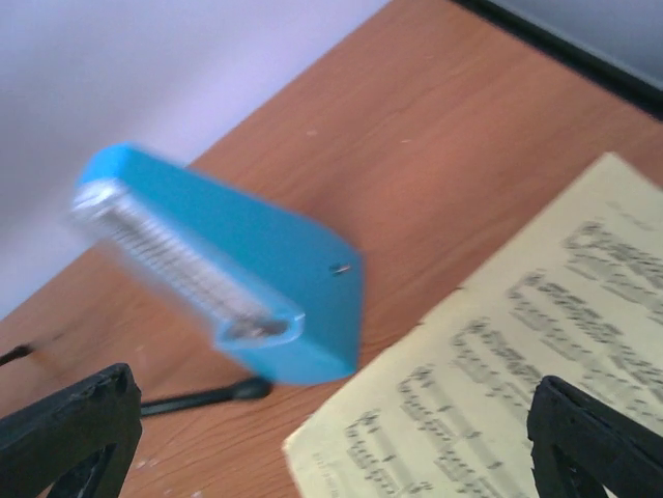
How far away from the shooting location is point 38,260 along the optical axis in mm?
632

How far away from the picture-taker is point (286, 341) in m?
0.252

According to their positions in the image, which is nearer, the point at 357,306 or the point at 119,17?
the point at 357,306

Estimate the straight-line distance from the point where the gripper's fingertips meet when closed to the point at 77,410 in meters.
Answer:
0.053

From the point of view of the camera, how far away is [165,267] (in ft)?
0.691

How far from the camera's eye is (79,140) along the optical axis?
0.527 meters

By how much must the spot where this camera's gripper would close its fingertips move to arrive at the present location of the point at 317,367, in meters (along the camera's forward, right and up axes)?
(0.186, -0.011, -0.051)

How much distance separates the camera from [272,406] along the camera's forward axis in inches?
12.45

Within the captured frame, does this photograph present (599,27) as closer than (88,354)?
Yes

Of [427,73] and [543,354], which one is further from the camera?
[427,73]

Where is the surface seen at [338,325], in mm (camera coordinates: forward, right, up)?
(287, 5, -55)

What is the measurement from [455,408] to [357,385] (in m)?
0.070

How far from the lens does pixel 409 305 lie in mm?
297

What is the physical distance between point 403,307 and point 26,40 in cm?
49.3

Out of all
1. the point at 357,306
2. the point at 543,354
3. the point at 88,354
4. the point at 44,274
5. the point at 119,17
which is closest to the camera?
the point at 543,354

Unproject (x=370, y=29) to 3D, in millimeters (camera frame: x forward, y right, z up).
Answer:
(510, 50, 275)

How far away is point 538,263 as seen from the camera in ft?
0.860

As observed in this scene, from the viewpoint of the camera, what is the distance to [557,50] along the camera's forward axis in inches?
14.10

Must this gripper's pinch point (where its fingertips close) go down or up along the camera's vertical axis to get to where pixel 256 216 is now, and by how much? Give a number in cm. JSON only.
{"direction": "up", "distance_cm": 5.2}

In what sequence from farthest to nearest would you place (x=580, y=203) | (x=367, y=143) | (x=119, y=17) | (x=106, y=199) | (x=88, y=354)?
1. (x=88, y=354)
2. (x=119, y=17)
3. (x=367, y=143)
4. (x=580, y=203)
5. (x=106, y=199)

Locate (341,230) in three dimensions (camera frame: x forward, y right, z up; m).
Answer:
(0.368, 0.009, 0.015)

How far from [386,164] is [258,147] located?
7.94 inches

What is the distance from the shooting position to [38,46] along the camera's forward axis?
44.7cm

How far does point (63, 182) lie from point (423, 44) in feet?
1.655

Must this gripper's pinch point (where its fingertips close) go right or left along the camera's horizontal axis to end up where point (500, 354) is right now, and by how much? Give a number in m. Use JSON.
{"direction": "right", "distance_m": 0.103}

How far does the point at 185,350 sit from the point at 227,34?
37.5cm

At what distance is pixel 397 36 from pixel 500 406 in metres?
0.413
